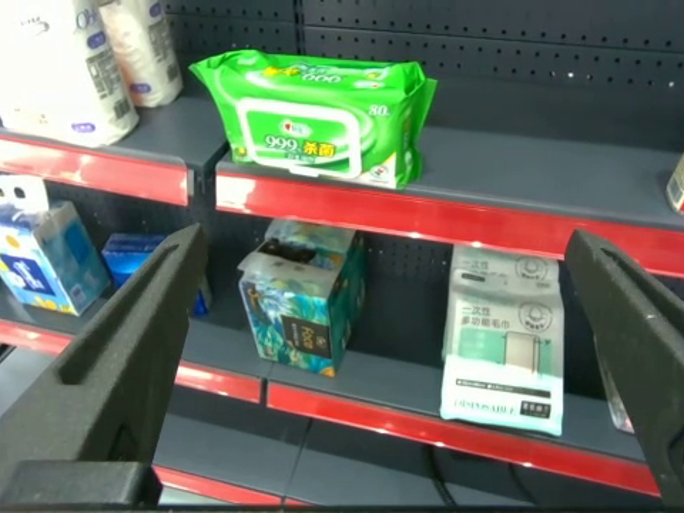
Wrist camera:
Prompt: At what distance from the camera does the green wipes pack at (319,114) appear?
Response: 39.8 centimeters.

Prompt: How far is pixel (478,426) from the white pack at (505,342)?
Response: 12.8 centimeters.

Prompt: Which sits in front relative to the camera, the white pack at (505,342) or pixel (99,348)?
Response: Pixel (99,348).

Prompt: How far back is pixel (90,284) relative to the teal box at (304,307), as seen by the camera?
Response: 20.4 centimeters.

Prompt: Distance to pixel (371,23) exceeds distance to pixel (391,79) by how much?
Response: 23.7 centimeters.

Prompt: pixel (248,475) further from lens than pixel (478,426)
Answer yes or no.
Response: Yes.

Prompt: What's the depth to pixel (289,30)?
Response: 66.3 centimeters.

